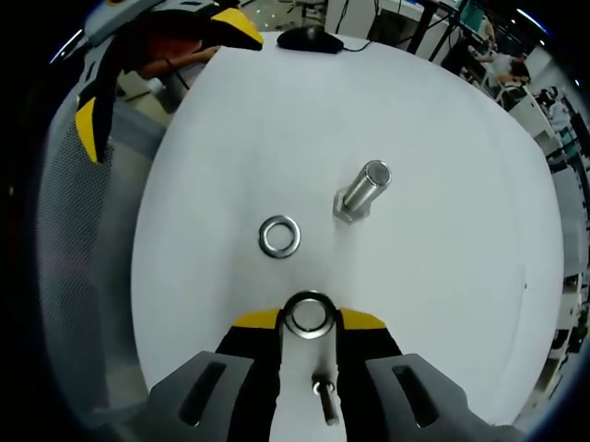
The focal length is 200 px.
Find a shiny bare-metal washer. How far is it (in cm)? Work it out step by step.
Position in the image: (279, 220)
Endpoints: (280, 215), (280, 258)
Size in the image = 258 - 215 = 43 px
True size: about 3.5 cm
Distance = focal length * true size / size in the image = 200 * 3.5 / 43 = 16.3 cm
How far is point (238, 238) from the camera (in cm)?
16.2
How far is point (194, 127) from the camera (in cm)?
18.8
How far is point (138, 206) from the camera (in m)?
0.173
